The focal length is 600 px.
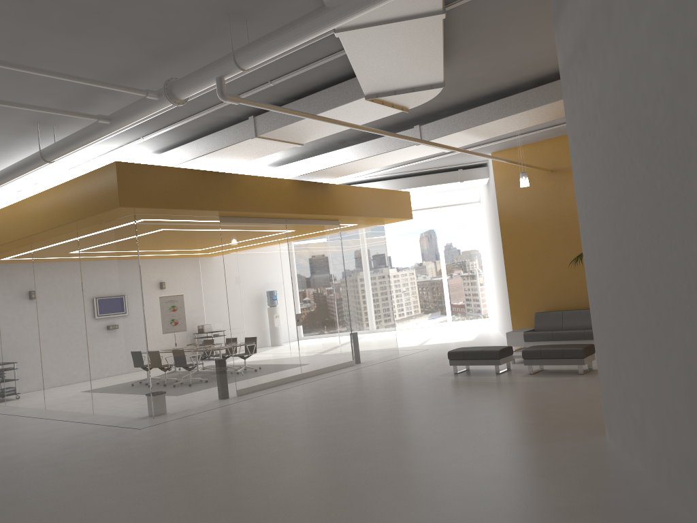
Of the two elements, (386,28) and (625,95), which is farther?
(386,28)

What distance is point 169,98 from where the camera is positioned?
655 centimetres

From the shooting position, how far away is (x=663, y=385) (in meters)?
4.09

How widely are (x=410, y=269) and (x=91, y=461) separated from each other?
16227mm

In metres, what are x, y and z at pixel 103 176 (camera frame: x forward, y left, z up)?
(9.25, 3.75, 1.31)

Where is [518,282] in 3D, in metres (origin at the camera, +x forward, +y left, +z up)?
(13.77, -3.87, -0.47)

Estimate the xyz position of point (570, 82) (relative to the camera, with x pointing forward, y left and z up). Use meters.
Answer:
(5.67, -2.09, 1.68)

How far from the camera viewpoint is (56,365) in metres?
11.5

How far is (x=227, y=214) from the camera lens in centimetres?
1095

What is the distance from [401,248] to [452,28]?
15.8 meters

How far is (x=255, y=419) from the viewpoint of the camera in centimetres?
860

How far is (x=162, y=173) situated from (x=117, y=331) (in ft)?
9.12

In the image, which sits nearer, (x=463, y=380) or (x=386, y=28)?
(x=386, y=28)

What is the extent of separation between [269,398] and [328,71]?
18.2 ft

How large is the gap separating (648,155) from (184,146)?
7.85 metres

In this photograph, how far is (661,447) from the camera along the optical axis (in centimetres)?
427

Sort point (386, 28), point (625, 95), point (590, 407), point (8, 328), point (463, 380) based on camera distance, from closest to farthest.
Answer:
1. point (625, 95)
2. point (386, 28)
3. point (590, 407)
4. point (463, 380)
5. point (8, 328)

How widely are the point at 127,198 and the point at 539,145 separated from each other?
8821mm

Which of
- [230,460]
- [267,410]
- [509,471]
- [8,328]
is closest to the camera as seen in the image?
[509,471]

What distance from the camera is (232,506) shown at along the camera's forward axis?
16.5 ft

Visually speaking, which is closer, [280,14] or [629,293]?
[629,293]

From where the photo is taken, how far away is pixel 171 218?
1024cm

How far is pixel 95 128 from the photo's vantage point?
24.8 feet
